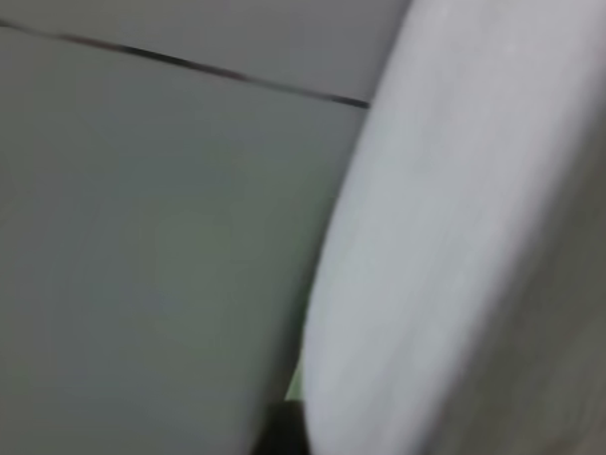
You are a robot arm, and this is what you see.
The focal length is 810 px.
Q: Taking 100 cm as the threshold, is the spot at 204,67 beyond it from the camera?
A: no
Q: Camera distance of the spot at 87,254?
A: 52.5 cm
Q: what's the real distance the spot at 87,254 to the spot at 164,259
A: 6.0 cm
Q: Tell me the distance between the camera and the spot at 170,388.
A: 65.2 cm
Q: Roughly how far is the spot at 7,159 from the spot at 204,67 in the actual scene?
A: 12.8 cm
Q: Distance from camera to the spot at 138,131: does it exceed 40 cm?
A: yes
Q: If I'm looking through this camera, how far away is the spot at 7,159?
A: 46.3 cm
